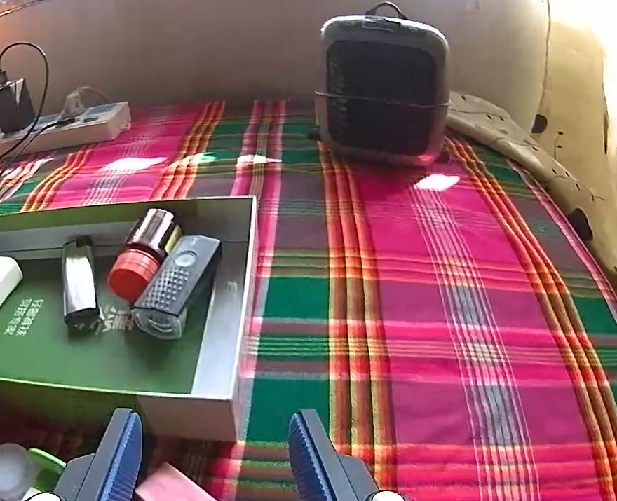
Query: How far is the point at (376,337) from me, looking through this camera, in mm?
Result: 225 millimeters
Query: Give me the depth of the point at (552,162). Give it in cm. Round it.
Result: 44 centimeters
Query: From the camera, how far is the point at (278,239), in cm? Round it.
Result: 29 centimeters
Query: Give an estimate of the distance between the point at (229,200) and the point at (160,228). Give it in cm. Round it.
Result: 5 centimeters
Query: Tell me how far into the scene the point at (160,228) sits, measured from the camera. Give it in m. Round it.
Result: 0.25 meters
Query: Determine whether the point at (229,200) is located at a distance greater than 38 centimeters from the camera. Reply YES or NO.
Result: NO
